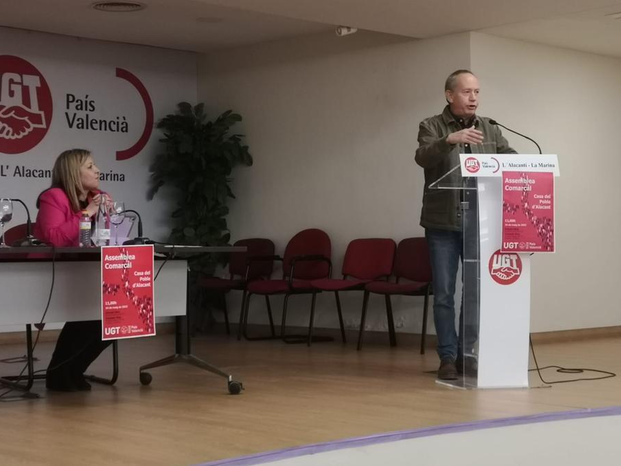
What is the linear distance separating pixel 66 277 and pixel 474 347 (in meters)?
2.16

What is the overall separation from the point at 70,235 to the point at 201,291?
4125 mm

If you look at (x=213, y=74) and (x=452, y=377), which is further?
(x=213, y=74)

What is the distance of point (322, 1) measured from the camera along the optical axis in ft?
21.1

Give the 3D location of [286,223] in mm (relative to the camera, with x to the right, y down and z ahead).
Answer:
(-231, -91, 8950)

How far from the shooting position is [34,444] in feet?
12.3

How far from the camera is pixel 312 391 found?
203 inches

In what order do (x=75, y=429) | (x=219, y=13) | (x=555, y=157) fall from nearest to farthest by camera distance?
(x=75, y=429) < (x=555, y=157) < (x=219, y=13)

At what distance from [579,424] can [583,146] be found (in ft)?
15.7

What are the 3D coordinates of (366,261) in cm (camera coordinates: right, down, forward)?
(46, 24, 791)

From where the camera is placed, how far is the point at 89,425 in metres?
4.17

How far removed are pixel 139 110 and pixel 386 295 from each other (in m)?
3.33

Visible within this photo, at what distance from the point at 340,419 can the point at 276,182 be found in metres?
5.01

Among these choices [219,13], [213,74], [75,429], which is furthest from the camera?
[213,74]

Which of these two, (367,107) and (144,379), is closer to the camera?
(144,379)

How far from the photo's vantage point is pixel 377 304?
812 cm

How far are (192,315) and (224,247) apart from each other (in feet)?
13.8

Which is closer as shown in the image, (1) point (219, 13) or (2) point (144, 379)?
(2) point (144, 379)

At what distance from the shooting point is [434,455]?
3.79 metres

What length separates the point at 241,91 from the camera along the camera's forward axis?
9.34 meters

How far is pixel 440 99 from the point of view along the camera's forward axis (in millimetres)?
7649

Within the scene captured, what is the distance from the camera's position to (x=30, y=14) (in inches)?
311

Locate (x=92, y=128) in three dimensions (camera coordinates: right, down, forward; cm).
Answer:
(-206, -99, 893)
